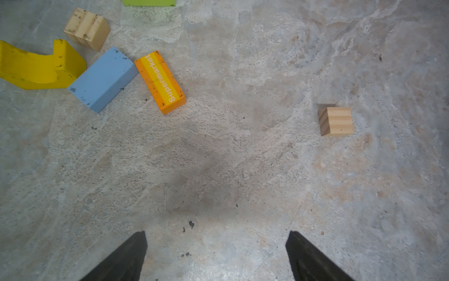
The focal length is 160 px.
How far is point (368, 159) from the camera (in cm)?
19.2
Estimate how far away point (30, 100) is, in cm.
16.0
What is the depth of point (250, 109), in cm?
18.6
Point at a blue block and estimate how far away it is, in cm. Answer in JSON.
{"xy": [111, 72], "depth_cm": 15.9}
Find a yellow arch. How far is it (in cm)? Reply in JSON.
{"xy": [33, 71], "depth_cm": 15.1}
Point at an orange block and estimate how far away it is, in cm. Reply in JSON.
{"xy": [169, 96], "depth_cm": 16.2}
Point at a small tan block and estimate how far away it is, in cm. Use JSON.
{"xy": [86, 29], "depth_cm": 16.4}
